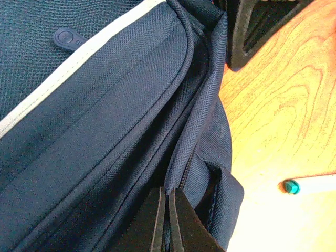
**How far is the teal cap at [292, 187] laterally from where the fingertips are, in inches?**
4.2 inches right

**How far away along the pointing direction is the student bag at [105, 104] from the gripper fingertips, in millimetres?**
roughly 42 millimetres

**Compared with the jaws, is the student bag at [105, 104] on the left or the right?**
left

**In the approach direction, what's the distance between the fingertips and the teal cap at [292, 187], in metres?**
roughly 0.064 metres

